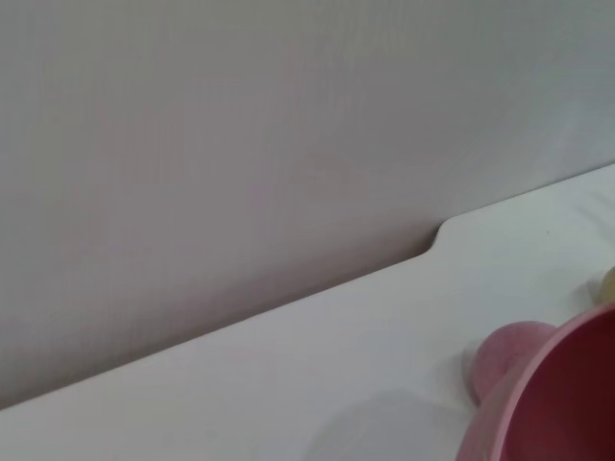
depth at the spot at column 343, row 405	322mm
depth at the spot at column 67, row 122	236mm
depth at the spot at column 128, row 185	274mm
depth at the spot at column 272, row 360	336mm
depth at the spot at column 76, row 335	316mm
depth at the spot at column 248, row 272	373mm
